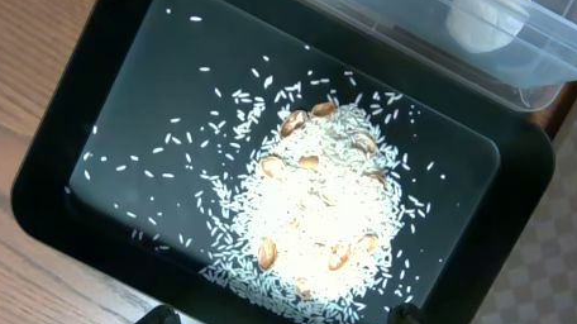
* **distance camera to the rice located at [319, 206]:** 10.5 inches
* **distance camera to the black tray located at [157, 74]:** 10.4 inches
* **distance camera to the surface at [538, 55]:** 7.9 inches
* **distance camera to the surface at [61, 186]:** 10.3 inches
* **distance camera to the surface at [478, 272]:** 9.9 inches
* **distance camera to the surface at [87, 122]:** 10.3 inches
